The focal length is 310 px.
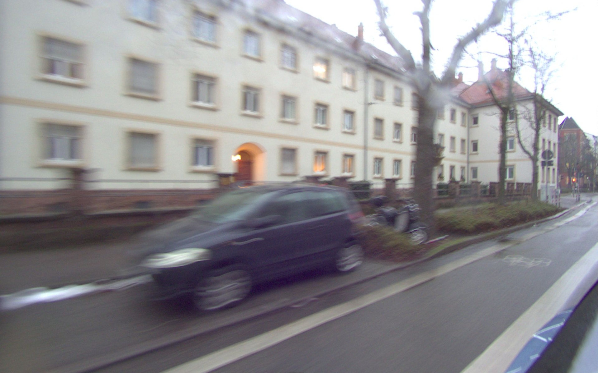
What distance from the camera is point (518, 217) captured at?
11.5 m

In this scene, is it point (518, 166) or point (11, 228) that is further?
point (518, 166)

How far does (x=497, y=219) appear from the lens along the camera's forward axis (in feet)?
33.3

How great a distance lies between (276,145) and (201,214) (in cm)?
1315

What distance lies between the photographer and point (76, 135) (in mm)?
11789

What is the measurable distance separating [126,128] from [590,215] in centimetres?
2164

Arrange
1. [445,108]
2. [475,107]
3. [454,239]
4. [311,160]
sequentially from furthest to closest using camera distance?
[475,107] → [445,108] → [311,160] → [454,239]

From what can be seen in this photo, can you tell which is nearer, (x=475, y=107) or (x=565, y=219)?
(x=565, y=219)

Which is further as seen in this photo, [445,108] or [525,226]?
[445,108]

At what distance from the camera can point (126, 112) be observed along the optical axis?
12749mm

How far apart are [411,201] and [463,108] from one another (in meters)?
32.0

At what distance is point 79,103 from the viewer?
462 inches

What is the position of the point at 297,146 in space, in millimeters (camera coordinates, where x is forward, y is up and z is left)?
(18696, 2121, -141)

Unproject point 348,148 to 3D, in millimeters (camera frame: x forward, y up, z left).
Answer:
(21770, 2337, -3808)

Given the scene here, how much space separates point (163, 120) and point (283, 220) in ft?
35.8

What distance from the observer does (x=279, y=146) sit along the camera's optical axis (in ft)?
58.5

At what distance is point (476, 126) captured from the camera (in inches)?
1381

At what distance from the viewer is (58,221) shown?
6549 mm

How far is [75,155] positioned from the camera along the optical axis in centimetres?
1183

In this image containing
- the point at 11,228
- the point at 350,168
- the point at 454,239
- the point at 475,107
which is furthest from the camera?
the point at 475,107

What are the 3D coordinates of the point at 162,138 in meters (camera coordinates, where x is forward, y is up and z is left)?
(13.69, 1.90, 5.87)

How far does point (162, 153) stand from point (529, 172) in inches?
1359

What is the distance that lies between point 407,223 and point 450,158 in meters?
28.3
